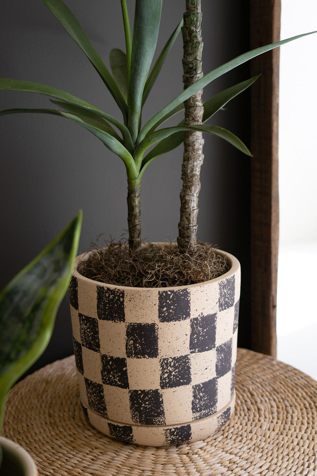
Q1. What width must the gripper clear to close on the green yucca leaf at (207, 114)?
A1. About 4.1 centimeters, judging by the image.

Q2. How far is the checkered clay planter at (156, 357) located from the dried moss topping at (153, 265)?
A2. About 14.0 centimeters, straight-line.

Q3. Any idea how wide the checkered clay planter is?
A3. 23.5 centimeters wide.

